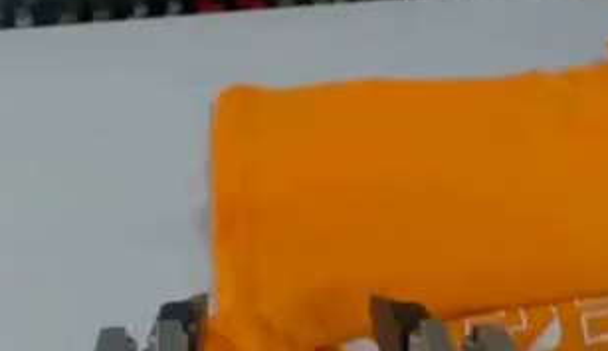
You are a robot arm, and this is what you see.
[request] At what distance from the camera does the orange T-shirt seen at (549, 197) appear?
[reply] ~39.0 centimetres
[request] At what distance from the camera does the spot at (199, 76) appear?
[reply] ~53.0 centimetres
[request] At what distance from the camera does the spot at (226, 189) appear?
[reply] ~39.4 centimetres
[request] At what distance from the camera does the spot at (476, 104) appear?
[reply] ~48.2 centimetres
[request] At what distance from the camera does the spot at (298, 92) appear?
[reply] ~49.8 centimetres
